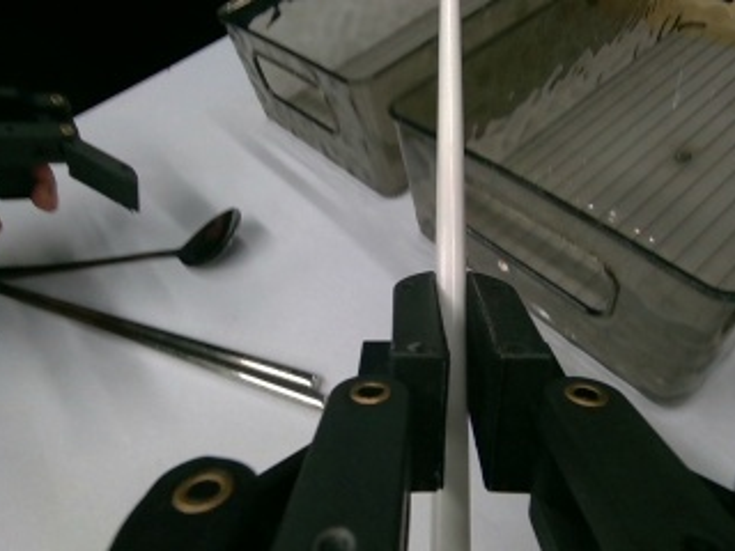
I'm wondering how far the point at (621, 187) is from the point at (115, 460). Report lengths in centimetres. 27.9cm
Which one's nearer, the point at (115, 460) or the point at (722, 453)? the point at (722, 453)
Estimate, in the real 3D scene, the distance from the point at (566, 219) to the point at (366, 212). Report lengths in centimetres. 14.8cm
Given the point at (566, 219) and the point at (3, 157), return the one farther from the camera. the point at (3, 157)
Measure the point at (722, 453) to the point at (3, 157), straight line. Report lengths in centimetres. 33.7cm
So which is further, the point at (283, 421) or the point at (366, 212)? the point at (366, 212)
